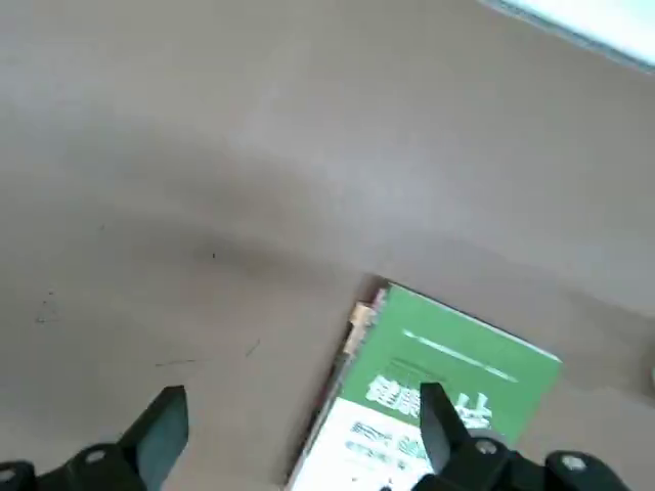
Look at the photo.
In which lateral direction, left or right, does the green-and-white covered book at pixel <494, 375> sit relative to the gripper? Right
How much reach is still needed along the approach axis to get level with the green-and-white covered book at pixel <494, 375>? About 0.195 meters
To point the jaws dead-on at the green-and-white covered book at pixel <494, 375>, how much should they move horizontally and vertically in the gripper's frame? 0.159 meters right; 0.085 meters down
